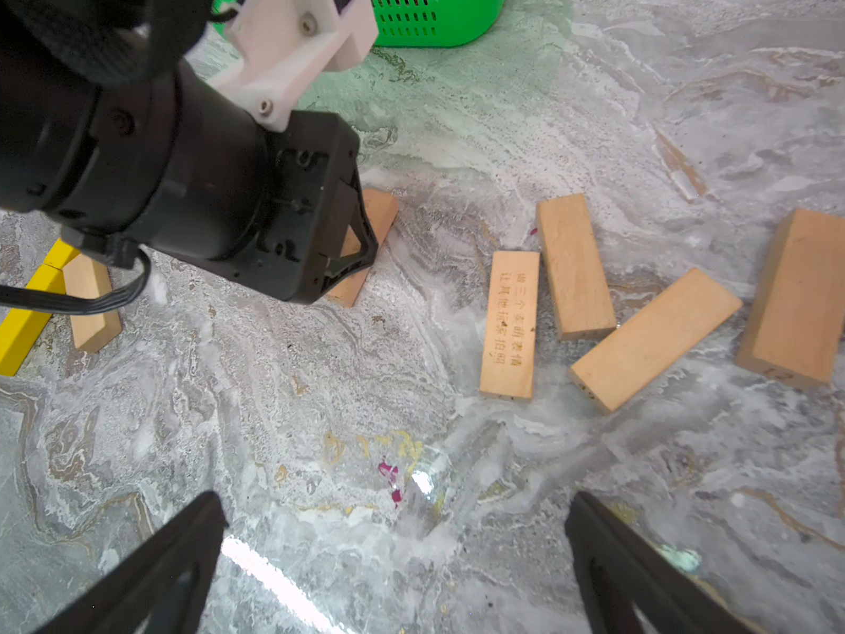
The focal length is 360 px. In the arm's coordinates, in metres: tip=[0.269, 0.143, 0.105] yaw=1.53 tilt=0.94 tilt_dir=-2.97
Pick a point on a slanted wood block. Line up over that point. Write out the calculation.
Slanted wood block: at (508, 357)
Spot straight below the gripper: (443, 505)
Offset right in the image ≈ 0.038 m
Offset up in the image ≈ 0.064 m
Image right, in the arm's axes = (cos(yaw), sin(yaw)) = (cos(1.53), sin(1.53)) = (0.041, 0.999)
Image up, in the arm's axes = (-sin(yaw), cos(yaw)) = (-0.999, 0.041)
Move = offset right × image right + offset up × image up = 0.038 × (0.041, 0.999) + 0.064 × (-0.999, 0.041) = (-0.062, 0.041) m
Target = tip + move = (0.269, 0.143) + (-0.062, 0.041) = (0.207, 0.184) m
Length of the move = √((-0.062)² + 0.041²) = 0.074 m
Already lined up (within 0.02 m)? 0.074 ≥ 0.02, so no
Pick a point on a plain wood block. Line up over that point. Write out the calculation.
Plain wood block: at (694, 305)
Spot straight below the gripper: (443, 505)
Offset right in the image ≈ 0.123 m
Offset up in the image ≈ 0.079 m
Image right, in the arm's axes = (cos(yaw), sin(yaw)) = (cos(1.53), sin(1.53)) = (0.041, 0.999)
Image up, in the arm's axes = (-sin(yaw), cos(yaw)) = (-0.999, 0.041)
Move = offset right × image right + offset up × image up = 0.123 × (0.041, 0.999) + 0.079 × (-0.999, 0.041) = (-0.074, 0.126) m
Target = tip + move = (0.269, 0.143) + (-0.074, 0.126) = (0.195, 0.269) m
Length of the move = √((-0.074)² + 0.126²) = 0.146 m
Already lined up (within 0.02 m)? 0.146 ≥ 0.02, so no
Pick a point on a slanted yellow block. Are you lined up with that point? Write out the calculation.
Slanted yellow block: at (18, 331)
Spot straight below the gripper: (443, 505)
Offset right in the image ≈ -0.349 m
Offset up in the image ≈ 0.116 m
Image right, in the arm's axes = (cos(yaw), sin(yaw)) = (cos(1.53), sin(1.53)) = (0.041, 0.999)
Image up, in the arm's axes = (-sin(yaw), cos(yaw)) = (-0.999, 0.041)
Move = offset right × image right + offset up × image up = -0.349 × (0.041, 0.999) + 0.116 × (-0.999, 0.041) = (-0.130, -0.344) m
Target = tip + move = (0.269, 0.143) + (-0.130, -0.344) = (0.139, -0.201) m
Length of the move = √((-0.130)² + (-0.344)²) = 0.368 m
Lined up (within 0.02 m)? 0.368 ≥ 0.02, so no
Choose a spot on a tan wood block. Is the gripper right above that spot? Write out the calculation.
Tan wood block: at (381, 203)
Spot straight below the gripper: (443, 505)
Offset right in the image ≈ -0.030 m
Offset up in the image ≈ 0.168 m
Image right, in the arm's axes = (cos(yaw), sin(yaw)) = (cos(1.53), sin(1.53)) = (0.041, 0.999)
Image up, in the arm's axes = (-sin(yaw), cos(yaw)) = (-0.999, 0.041)
Move = offset right × image right + offset up × image up = -0.030 × (0.041, 0.999) + 0.168 × (-0.999, 0.041) = (-0.169, -0.023) m
Target = tip + move = (0.269, 0.143) + (-0.169, -0.023) = (0.100, 0.120) m
Length of the move = √((-0.169)² + (-0.023)²) = 0.171 m
Lined up (within 0.02 m)? 0.171 ≥ 0.02, so no
